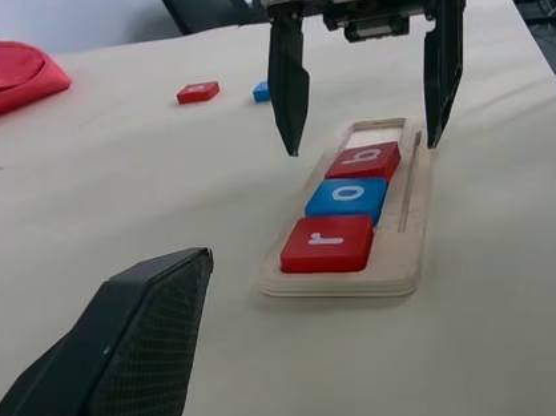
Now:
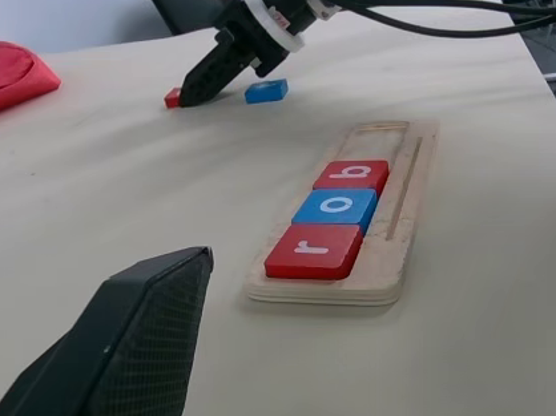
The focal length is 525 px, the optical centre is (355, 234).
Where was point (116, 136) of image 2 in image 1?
[126, 133]
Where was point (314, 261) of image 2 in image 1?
[328, 252]
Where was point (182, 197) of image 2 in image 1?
[192, 192]
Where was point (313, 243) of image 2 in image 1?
[326, 234]
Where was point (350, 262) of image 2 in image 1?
[364, 253]
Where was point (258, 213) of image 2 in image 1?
[268, 207]
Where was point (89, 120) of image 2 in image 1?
[99, 118]
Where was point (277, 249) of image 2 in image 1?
[290, 241]
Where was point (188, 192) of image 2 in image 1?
[197, 187]
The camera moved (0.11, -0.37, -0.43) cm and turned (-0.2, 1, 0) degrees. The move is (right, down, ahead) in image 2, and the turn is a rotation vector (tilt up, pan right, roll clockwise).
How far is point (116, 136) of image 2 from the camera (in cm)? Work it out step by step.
Same point in image 1: (126, 133)
Lens distortion: small
With the camera's turn undone = (126, 133) rotated by (0.2, -1, 0) degrees = (115, 130)
Disparity in y = 130 - 136 = -6 px, too small to triangulate
Estimated depth: about 39.9 cm
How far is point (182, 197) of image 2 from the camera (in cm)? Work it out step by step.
Same point in image 1: (192, 192)
Lens distortion: small
With the camera's turn undone = (192, 192) rotated by (0.2, -1, 0) degrees = (182, 190)
Disparity in y = 190 - 197 = -7 px, too small to triangulate
Estimated depth: about 28.9 cm
